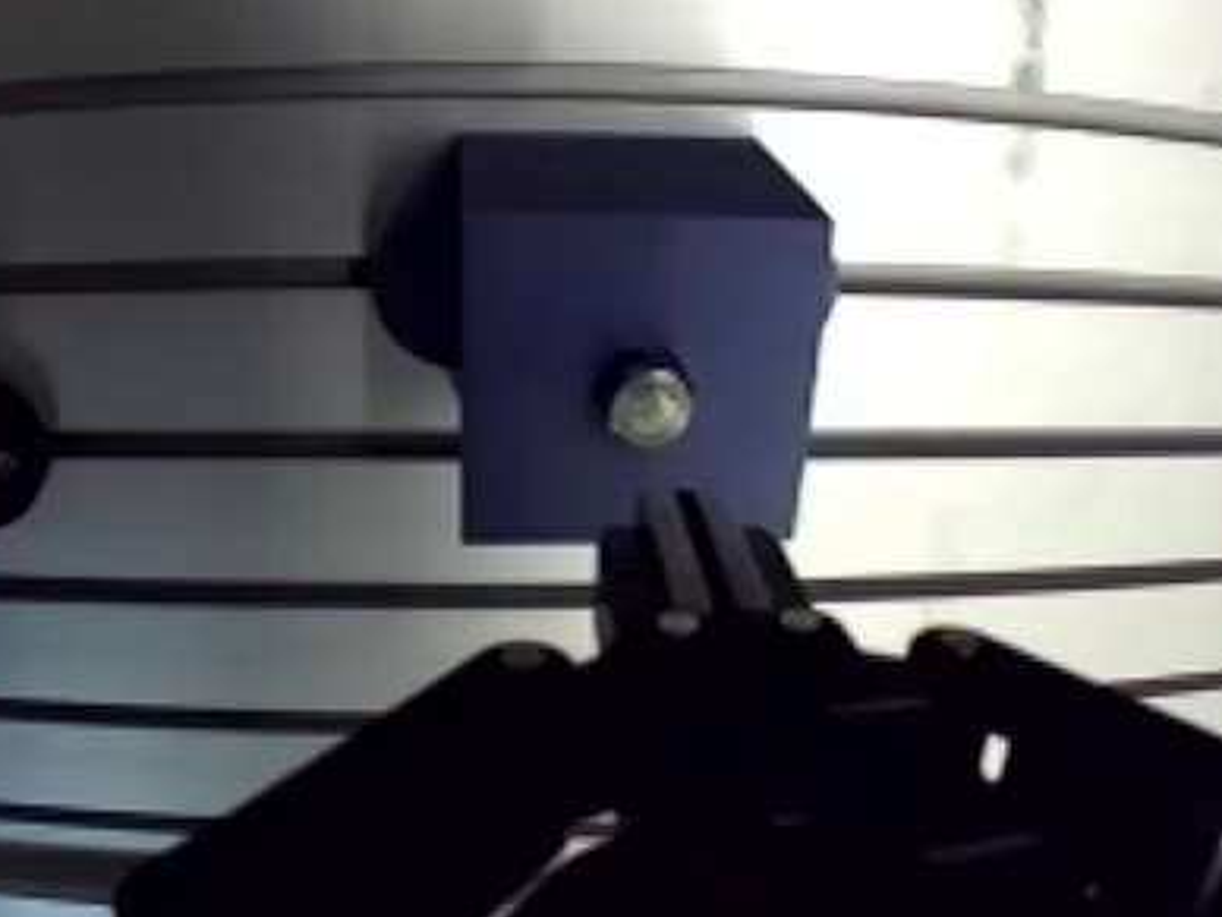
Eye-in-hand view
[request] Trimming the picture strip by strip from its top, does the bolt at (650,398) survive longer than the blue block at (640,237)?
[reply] yes
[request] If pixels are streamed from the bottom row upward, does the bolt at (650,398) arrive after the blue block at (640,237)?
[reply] no
